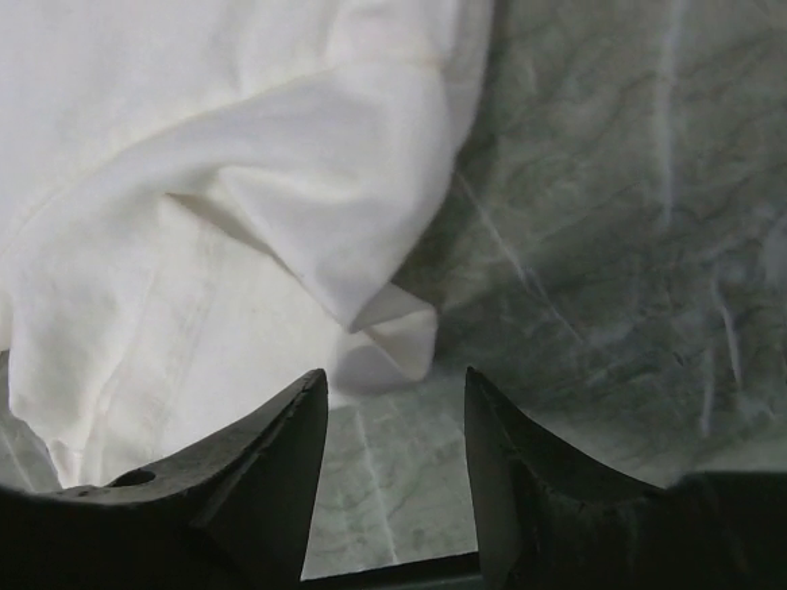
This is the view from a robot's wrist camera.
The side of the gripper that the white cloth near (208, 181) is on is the left.
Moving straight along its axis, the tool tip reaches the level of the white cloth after 44 mm.
